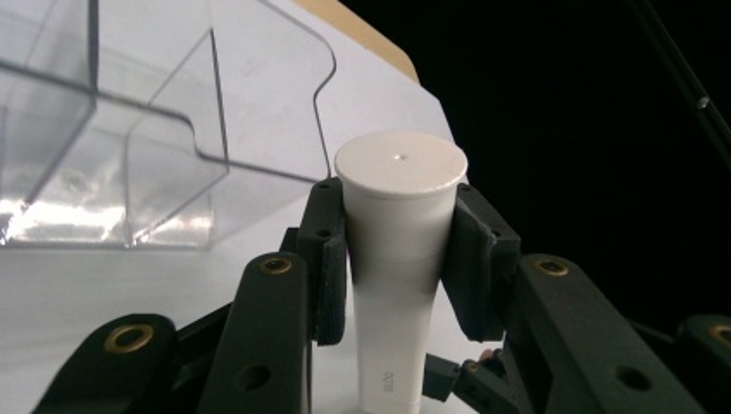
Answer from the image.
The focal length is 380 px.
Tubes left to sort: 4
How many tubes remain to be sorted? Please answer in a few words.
4 tubes
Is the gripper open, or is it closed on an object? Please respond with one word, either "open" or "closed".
Closed
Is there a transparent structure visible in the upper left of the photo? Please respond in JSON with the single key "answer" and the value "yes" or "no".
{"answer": "yes"}
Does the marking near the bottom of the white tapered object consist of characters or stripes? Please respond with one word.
Characters
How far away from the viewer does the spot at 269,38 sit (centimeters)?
15cm
